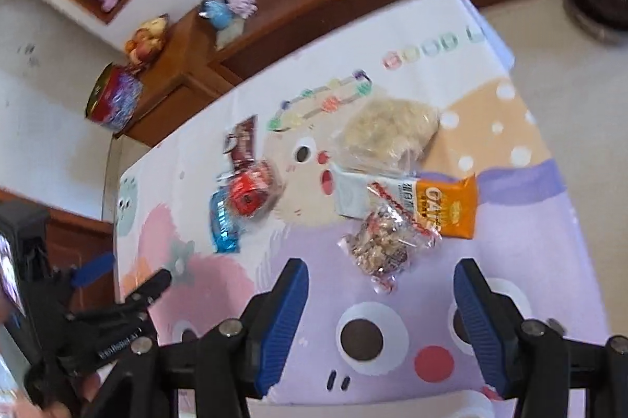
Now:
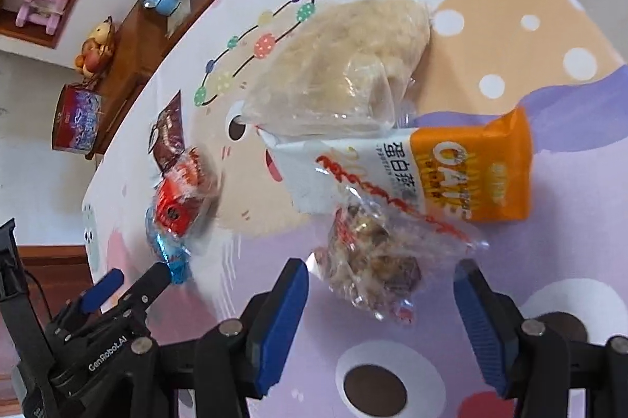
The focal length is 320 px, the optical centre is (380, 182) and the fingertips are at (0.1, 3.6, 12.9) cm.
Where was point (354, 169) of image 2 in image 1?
[383, 193]
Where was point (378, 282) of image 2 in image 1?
[383, 255]
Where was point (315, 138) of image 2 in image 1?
[364, 173]
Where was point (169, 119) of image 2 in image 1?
[245, 133]
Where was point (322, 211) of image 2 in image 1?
[356, 215]
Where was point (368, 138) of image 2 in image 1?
[393, 178]
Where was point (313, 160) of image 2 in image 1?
[366, 184]
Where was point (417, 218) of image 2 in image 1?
[413, 224]
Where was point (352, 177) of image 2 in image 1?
[388, 196]
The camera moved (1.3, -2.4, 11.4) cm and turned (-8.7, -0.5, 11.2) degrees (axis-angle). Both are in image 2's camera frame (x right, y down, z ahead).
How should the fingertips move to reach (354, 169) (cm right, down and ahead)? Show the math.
Same point in image 1: (383, 193)
Lens distortion: small
With the camera's turn undone = (383, 193) rotated by (8.7, 0.5, -11.2) degrees = (383, 143)
Disparity in x = 383 - 354 = 29 px
Pixels from centre = 383 - 380 = 3 px
Depth = (focal length · move right - pixels from centre · move ahead) / disparity = (320 · 1.3 - 3 · 11.4) / 29 = (416 - 34.2) / 29 = 381.8 / 29 = 13.2 cm
Right of the camera = (x - centre x) · depth / focal length = (354 - 380) · 13.2 / 320 = -1.1 cm
Down from the camera = (y - centre y) · depth / focal length = (169 - 182) · 13.2 / 320 = -0.5 cm
From the fingertips = (right, down, depth) - fingertips = (-1.1, -0.5, 13.2) - (0.1, 3.6, 12.9) = (-1.2, -4.1, 0.3) cm
Between the fingers? no
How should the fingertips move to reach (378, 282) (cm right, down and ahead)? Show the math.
Same point in image 1: (383, 255)
Lens distortion: small
With the camera's turn undone = (383, 255) rotated by (8.7, 0.5, -11.2) degrees = (395, 203)
Disparity in y = 203 - 282 = -79 px
Pixels from centre = 203 - 182 = 21 px
Depth = (focal length · move down - pixels from centre · move ahead) / disparity = (320 · (-2.4) - 21 · 11.4) / (-79) = (-768 - 239.4) / (-79) = -1007.4 / (-79) = 12.8 cm
Right of the camera = (x - centre x) · depth / focal length = (378 - 380) · 12.8 / 320 = -0.1 cm
Down from the camera = (y - centre y) · depth / focal length = (282 - 182) · 12.8 / 320 = 4.0 cm
From the fingertips = (right, down, depth) - fingertips = (-0.1, 4.0, 12.8) - (0.1, 3.6, 12.9) = (-0.2, 0.4, -0.1) cm
Between the fingers? yes
